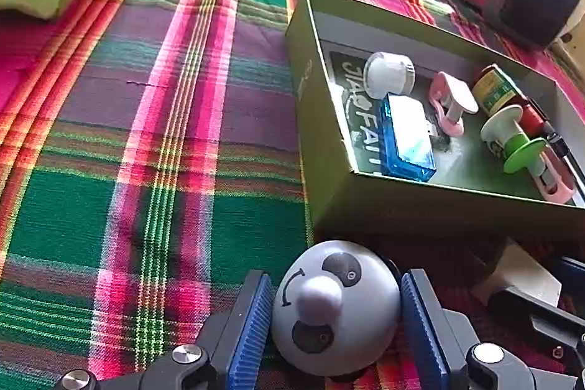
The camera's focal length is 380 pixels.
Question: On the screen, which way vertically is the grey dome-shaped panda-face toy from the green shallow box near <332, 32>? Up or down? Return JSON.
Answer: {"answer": "down"}

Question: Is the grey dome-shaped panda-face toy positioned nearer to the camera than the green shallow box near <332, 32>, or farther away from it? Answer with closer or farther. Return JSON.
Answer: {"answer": "closer"}

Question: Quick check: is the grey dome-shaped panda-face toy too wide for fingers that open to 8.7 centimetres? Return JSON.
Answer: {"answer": false}

